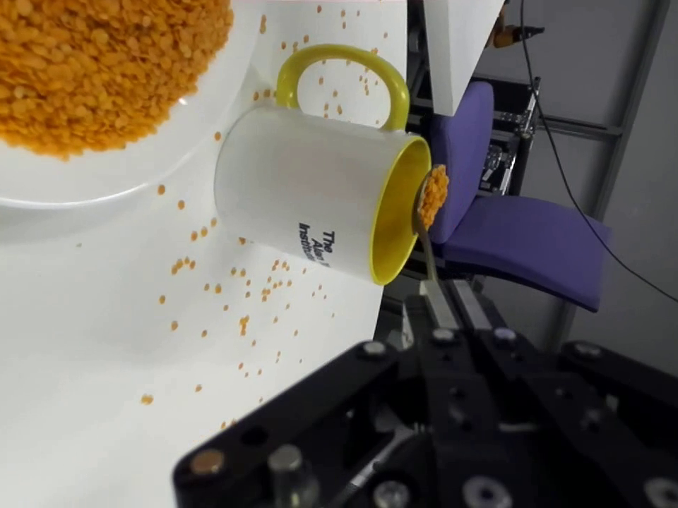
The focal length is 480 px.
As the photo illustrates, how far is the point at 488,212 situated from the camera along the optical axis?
5.494ft

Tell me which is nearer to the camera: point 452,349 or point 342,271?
point 452,349

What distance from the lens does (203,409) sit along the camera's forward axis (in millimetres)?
314

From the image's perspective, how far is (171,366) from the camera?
27.3 centimetres

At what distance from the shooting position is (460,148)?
1392mm

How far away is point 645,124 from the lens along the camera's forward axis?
2.51 m

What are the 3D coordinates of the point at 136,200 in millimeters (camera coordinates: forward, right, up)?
(217, -90, 24)

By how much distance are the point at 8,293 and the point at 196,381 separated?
14.1cm

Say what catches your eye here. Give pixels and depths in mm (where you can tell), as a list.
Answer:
- plate (68, 185): 170 mm
- white mug (301, 184): 238 mm
- spoon (427, 248)

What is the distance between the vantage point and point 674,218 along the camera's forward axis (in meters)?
2.48

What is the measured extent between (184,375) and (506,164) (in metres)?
1.84

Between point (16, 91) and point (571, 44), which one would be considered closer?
point (16, 91)

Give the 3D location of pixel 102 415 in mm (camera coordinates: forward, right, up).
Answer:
(235, -113, -78)

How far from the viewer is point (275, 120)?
0.26m

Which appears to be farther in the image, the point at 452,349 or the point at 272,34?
the point at 272,34

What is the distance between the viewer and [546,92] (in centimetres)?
270.9

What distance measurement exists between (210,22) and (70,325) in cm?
13.9

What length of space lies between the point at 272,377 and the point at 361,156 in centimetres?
22.8
